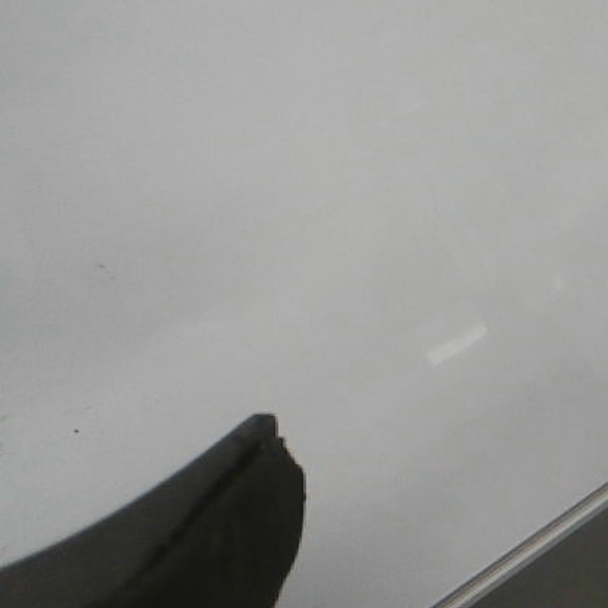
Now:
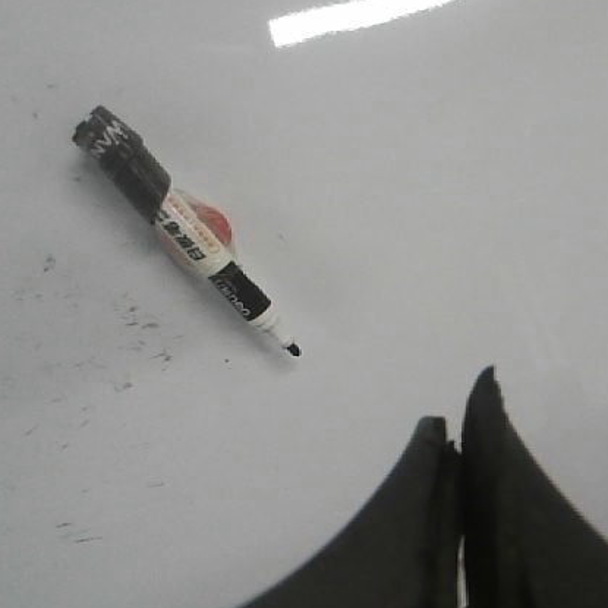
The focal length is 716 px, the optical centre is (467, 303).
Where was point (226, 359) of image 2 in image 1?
[71, 432]
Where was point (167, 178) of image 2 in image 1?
out of view
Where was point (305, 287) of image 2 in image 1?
[152, 324]
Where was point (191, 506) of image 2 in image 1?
hidden
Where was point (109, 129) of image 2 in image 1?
out of view
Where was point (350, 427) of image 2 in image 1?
hidden
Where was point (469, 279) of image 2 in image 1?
[363, 266]
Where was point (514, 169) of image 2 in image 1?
[393, 121]
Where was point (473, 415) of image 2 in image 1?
on the gripper
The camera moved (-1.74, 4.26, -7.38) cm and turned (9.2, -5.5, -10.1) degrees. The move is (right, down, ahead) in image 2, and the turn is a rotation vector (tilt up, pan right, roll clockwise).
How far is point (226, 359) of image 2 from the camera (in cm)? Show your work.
In image 1: (71, 432)
Lens distortion: small
Corrected for the turn = (71, 432) rotated by (-9.2, 5.5, 10.1) degrees = (119, 479)
Shift in y = 479 - 359 = 120 px
Pixels from centre = 479 - 303 = 176 px
Depth = (focal length * move down - pixels from centre * move ahead) / shift = (716 * 4.26 - 176 * (-7.38)) / 120 = (3050.16 - (-1298.88)) / 120 = 4349.04 / 120 = 36.2 cm
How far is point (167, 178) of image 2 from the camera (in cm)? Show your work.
In image 1: out of view, so can't triangulate
Depth ≈ 30.9 cm
